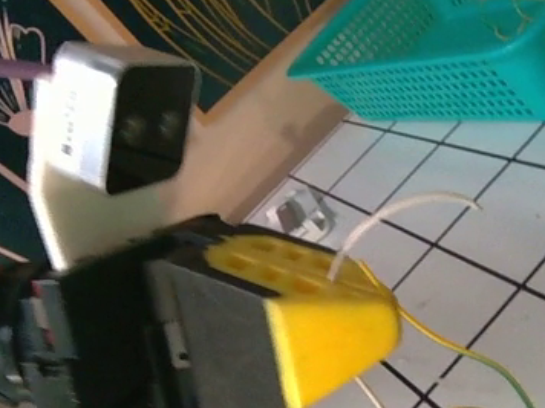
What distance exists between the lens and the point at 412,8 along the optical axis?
762 millimetres

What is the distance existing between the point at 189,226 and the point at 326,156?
20.44 inches

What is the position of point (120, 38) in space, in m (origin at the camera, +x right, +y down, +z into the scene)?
(-0.179, -0.195, 0.734)

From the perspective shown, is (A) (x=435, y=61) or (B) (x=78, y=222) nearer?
(B) (x=78, y=222)

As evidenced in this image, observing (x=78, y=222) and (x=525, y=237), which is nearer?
(x=78, y=222)

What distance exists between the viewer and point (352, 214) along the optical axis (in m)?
0.60

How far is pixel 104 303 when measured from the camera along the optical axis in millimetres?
184

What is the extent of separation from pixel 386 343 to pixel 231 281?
4.9 cm

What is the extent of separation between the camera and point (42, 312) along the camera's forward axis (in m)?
0.18

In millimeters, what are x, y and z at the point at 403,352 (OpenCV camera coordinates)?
(95, 107, 429)

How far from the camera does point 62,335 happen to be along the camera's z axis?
6.83 inches

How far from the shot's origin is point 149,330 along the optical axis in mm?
197

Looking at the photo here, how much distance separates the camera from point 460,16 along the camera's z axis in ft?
2.46

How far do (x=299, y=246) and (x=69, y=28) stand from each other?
600 mm

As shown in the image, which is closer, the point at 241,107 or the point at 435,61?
the point at 435,61

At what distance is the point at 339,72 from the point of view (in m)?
0.60

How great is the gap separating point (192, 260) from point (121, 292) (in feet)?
0.08
